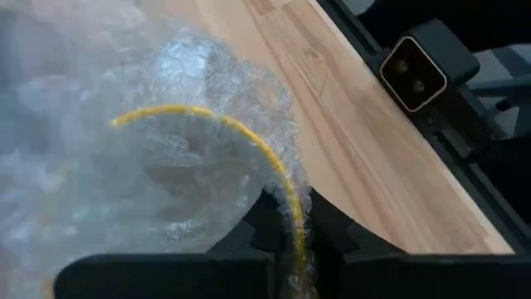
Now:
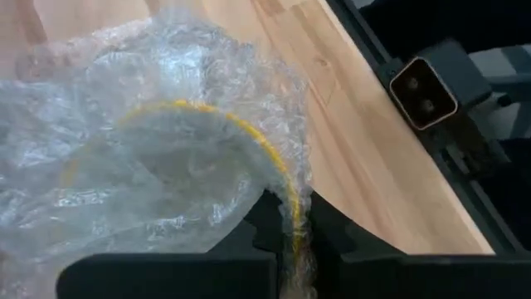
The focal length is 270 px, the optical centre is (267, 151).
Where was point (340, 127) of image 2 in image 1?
[334, 115]
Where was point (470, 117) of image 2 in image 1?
[461, 94]
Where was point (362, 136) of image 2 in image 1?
[356, 123]
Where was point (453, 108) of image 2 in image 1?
[443, 84]
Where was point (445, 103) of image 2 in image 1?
[434, 81]
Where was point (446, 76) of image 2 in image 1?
[434, 54]
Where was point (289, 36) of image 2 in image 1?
[281, 32]
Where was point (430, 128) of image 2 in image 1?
[422, 109]
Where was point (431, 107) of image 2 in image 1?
[422, 87]
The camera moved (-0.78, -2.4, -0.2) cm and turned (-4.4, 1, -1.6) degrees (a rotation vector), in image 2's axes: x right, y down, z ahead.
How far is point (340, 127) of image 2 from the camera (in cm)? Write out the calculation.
In image 1: (334, 115)
Lens distortion: small
Without the rotation = (334, 115) rotated by (4.4, -1, 1.6) degrees = (331, 96)
Parallax in y = 96 − 127 = -31 px
Pixels from centre = 96 − 151 = -55 px
Depth = (focal length × move down − pixels from centre × move ahead) ÷ parallax = (270 × (-2.4) − (-55) × (-0.2)) ÷ (-31) = (-648 − 11) ÷ (-31) = -659 ÷ (-31) = 21.3 cm
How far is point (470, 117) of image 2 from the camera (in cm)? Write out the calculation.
In image 1: (461, 94)
Lens distortion: small
Without the rotation = (461, 94) rotated by (4.4, -1, 1.6) degrees = (459, 78)
Parallax in y = 78 − 117 = -39 px
Pixels from centre = 78 − 151 = -73 px
Depth = (focal length × move down − pixels from centre × move ahead) ÷ parallax = (270 × (-2.4) − (-73) × (-0.2)) ÷ (-39) = (-648 − 14.6) ÷ (-39) = -662.6 ÷ (-39) = 17.0 cm
